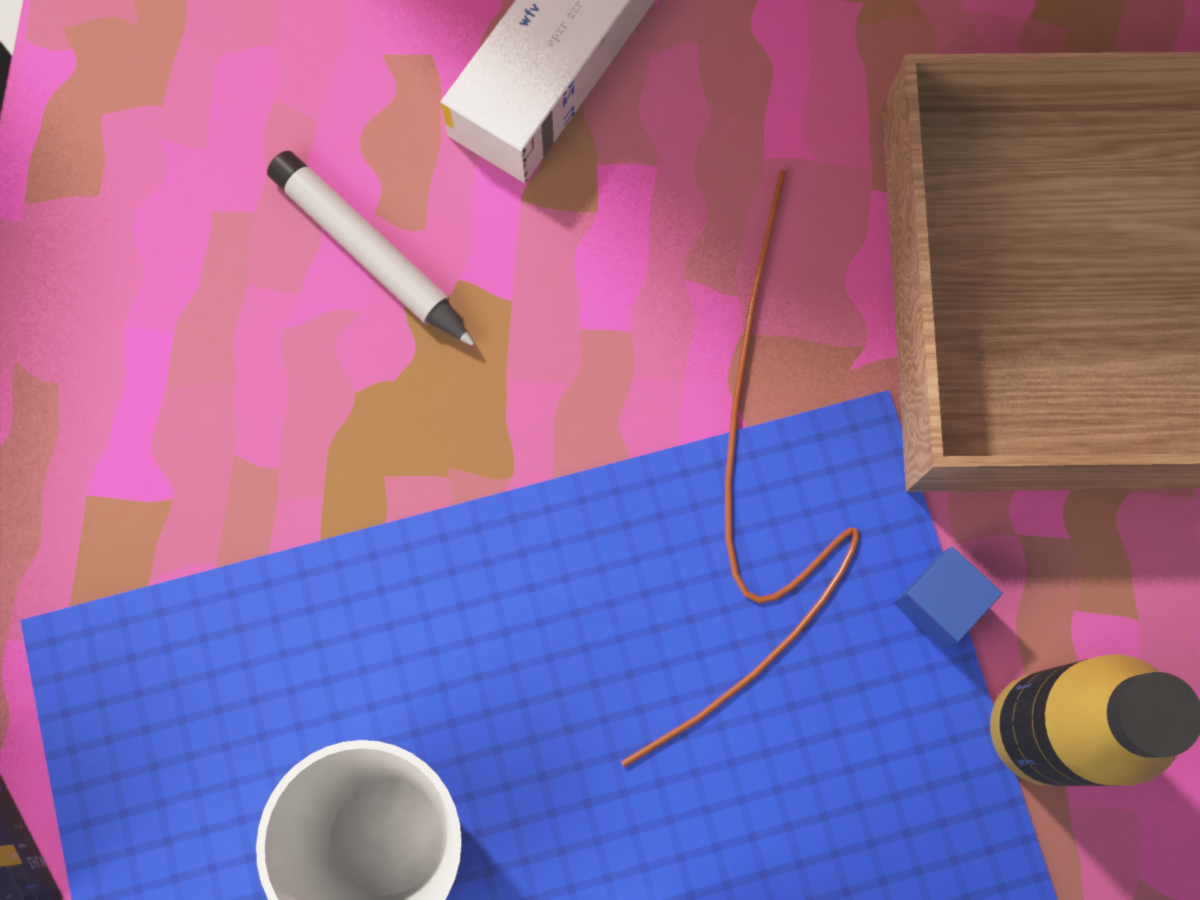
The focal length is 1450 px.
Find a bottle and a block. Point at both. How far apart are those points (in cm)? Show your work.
Bottle: at (1094, 723), depth ≈ 53.7 cm
Block: at (948, 597), depth ≈ 62.9 cm
Gap in the image plane ≈ 4.9 cm
Depth gap = 62.9 - 53.7 = 9.2 cm
Straight-line distance = sqrt(gap in the image plane^2 + depth gap^2) = sqrt(4.9^2 + 9.2^2) = 10.4 cm
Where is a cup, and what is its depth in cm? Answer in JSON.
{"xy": [359, 828], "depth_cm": 62.9}
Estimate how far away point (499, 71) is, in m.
0.677
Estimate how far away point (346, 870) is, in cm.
62.5
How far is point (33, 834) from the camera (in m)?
0.633
